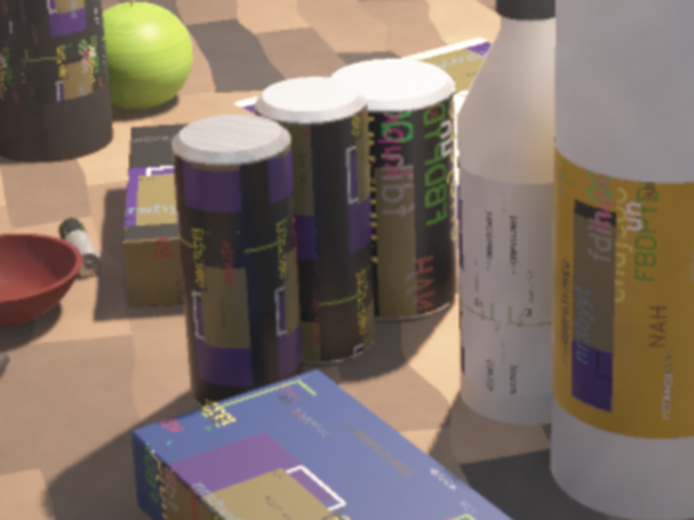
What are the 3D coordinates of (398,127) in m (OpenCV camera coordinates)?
(0.025, -0.064, 0.900)

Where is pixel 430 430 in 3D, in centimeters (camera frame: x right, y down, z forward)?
(3.8, 7.8, 85.4)

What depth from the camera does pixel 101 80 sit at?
45.84 inches

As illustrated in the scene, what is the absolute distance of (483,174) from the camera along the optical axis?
0.81 m

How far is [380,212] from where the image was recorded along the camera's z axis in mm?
920

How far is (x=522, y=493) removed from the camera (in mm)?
803

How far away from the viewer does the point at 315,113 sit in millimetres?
853

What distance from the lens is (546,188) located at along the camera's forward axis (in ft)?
2.63

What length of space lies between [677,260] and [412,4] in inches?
28.86

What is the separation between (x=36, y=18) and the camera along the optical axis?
112.1cm

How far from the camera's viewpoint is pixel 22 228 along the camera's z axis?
1073 millimetres

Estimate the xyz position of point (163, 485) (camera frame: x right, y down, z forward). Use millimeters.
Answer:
(-75, 92, 773)

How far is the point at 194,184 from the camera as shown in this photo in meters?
0.82
